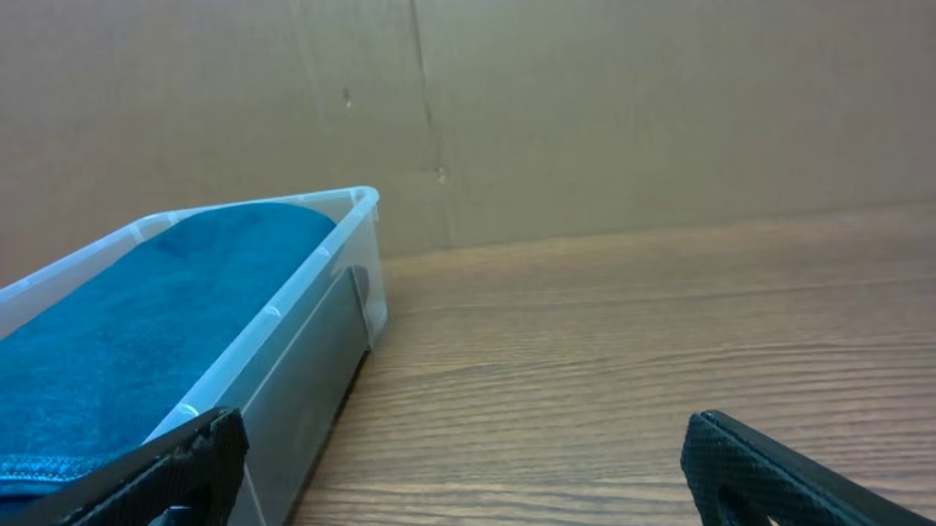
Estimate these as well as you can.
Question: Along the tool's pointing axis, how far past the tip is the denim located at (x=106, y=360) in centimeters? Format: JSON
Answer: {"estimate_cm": 15.5}

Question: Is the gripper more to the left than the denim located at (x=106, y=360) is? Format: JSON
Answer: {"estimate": false}

